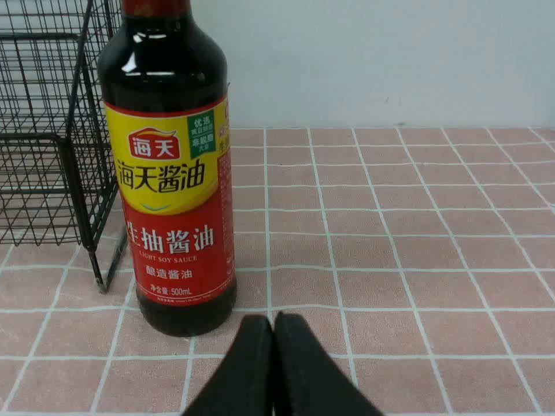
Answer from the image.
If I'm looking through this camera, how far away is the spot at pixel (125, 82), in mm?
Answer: 227 mm
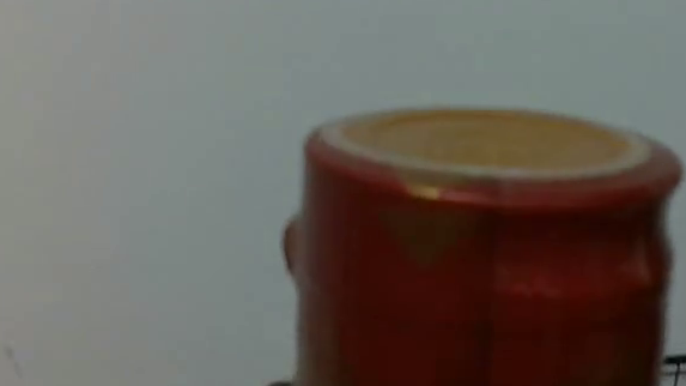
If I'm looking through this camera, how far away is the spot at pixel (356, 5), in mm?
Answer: 379 mm
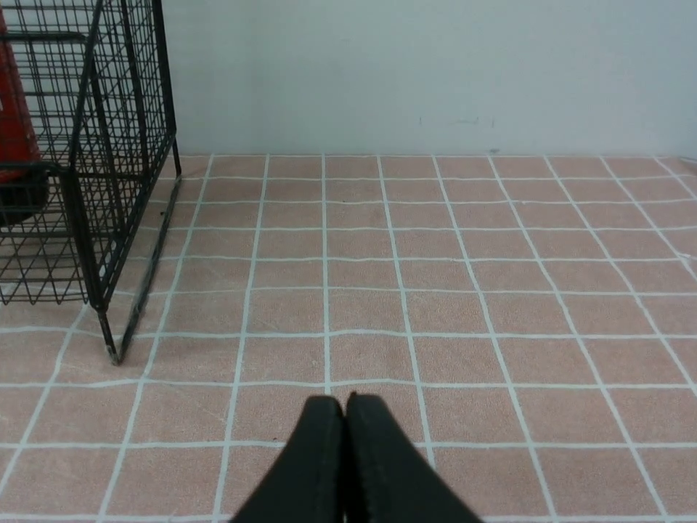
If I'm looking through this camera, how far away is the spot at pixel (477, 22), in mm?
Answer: 529 mm
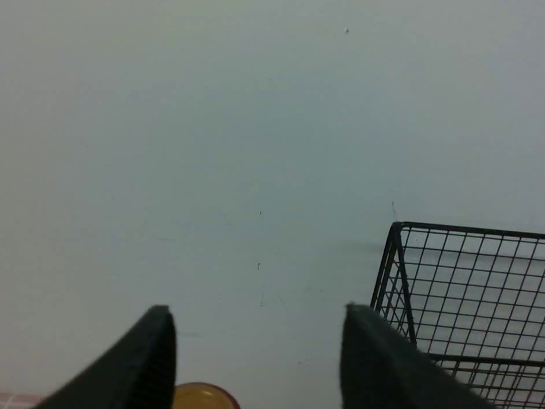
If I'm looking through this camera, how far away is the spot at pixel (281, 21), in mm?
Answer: 361 mm
